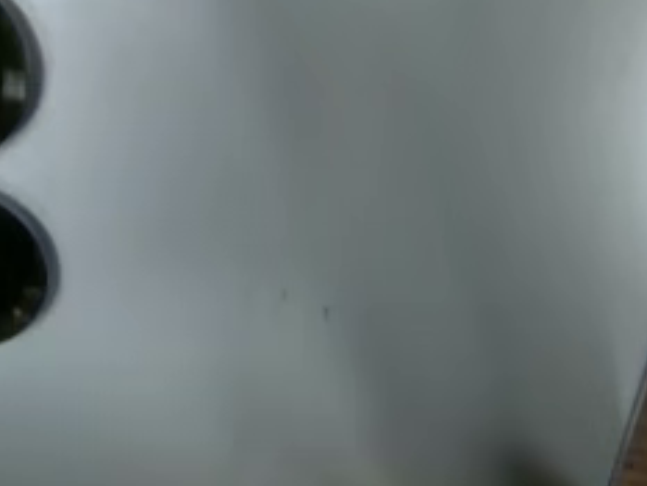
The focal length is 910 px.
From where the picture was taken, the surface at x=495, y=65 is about 7 centimeters away.
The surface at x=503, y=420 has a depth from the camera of 8 centimeters.
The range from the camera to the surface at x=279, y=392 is 8 centimeters.
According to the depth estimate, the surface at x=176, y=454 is 8 centimeters from the camera.
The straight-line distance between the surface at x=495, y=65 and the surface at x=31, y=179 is 3 centimeters.
